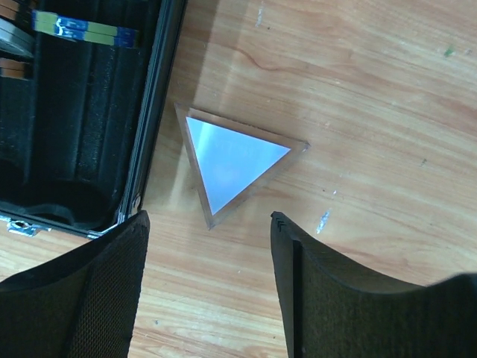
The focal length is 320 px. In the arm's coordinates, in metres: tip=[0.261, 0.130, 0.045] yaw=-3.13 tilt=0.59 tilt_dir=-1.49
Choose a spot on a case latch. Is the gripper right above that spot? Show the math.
Case latch: pixel (19, 227)
Spot straight below the gripper: (215, 197)
Offset right in the image ≈ -0.093 m
Offset up in the image ≈ -0.006 m
Image right, in the arm's axes = (cos(yaw), sin(yaw)) = (cos(-3.13), sin(-3.13)) = (-1.000, -0.012)
Image up, in the arm's axes = (-sin(yaw), cos(yaw)) = (0.012, -1.000)
Move = offset right × image right + offset up × image up = -0.093 × (-1.000, -0.012) + (-0.006) × (0.012, -1.000) = (0.093, 0.007) m
Goal = tip + move = (0.261, 0.130) + (0.093, 0.007) = (0.354, 0.137) m
Distance to move = √(0.093² + 0.007²) = 0.093 m
Lined up (within 0.02 m)? 0.093 ≥ 0.02, so no
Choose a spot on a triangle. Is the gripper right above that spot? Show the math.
Triangle: pixel (241, 154)
Spot straight below the gripper: (215, 197)
Offset right in the image ≈ 0.013 m
Offset up in the image ≈ 0.024 m
Image right, in the arm's axes = (cos(yaw), sin(yaw)) = (cos(-3.13), sin(-3.13)) = (-1.000, -0.012)
Image up, in the arm's axes = (-sin(yaw), cos(yaw)) = (0.012, -1.000)
Move = offset right × image right + offset up × image up = 0.013 × (-1.000, -0.012) + 0.024 × (0.012, -1.000) = (-0.013, -0.024) m
Goal = tip + move = (0.261, 0.130) + (-0.013, -0.024) = (0.248, 0.106) m
Distance to move = √((-0.013)² + (-0.024)²) = 0.027 m
Lined up (within 0.02 m)? 0.027 ≥ 0.02, so no
